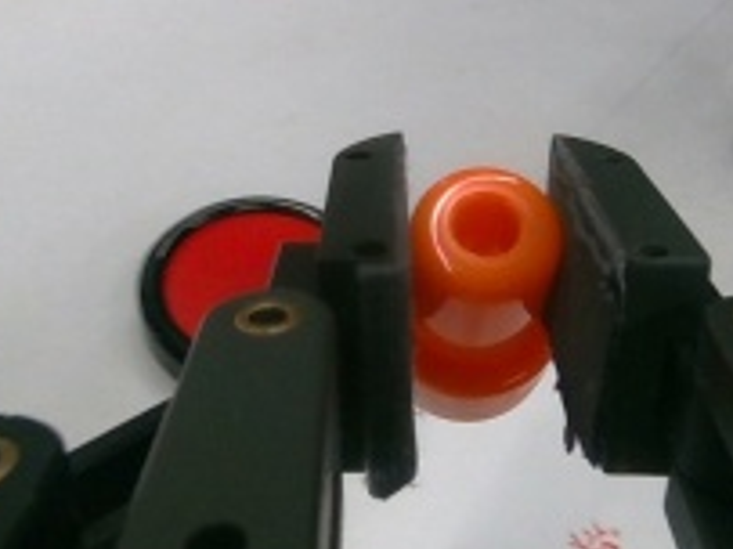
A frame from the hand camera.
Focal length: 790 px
**Question:** Does the spot at pixel [254, 489] appear closer to the camera than the spot at pixel [655, 381] in this picture? Return a boolean.
**Answer:** True

**Question:** Estimate how far the spot at pixel [723, 442] lies from the orange stamp seen at [482, 287] in the physical scene.
**Answer:** 1.4 inches

**Question:** Give me the range from the camera to the orange stamp seen at [482, 287].
**Answer:** 3.9 inches

